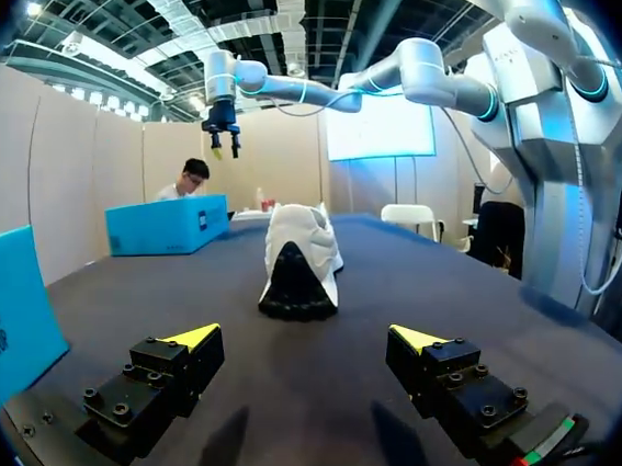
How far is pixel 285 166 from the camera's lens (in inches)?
98.99

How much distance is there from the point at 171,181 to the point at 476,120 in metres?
2.848

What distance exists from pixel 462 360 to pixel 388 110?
82.98 inches

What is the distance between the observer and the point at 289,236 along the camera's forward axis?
237mm

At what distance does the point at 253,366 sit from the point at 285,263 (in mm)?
107

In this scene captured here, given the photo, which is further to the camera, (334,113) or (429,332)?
(334,113)

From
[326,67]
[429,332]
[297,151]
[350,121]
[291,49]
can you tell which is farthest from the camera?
[326,67]

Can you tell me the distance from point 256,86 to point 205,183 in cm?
233.8

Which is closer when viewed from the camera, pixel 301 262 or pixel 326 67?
pixel 301 262

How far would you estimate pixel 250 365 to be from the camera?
0.167 metres

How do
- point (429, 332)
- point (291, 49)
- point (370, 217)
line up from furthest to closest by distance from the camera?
point (291, 49) → point (370, 217) → point (429, 332)

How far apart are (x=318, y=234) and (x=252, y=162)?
8.358ft

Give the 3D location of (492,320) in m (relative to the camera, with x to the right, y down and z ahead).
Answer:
(0.210, 0.099, 0.193)

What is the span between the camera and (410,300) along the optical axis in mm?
270

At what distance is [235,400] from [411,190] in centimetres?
250.2

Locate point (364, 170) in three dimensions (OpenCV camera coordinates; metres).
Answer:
(0.558, -0.650, 2.307)

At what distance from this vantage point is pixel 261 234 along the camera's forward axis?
755 millimetres

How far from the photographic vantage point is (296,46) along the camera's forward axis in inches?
147.99

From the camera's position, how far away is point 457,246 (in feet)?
7.501

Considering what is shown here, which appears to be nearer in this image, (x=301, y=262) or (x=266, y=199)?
(x=301, y=262)

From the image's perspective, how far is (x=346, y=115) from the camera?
79.47 inches

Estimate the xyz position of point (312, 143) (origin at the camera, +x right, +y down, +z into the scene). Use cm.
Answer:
(1.5, -99.2, 242.7)

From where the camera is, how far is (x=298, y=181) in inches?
99.55
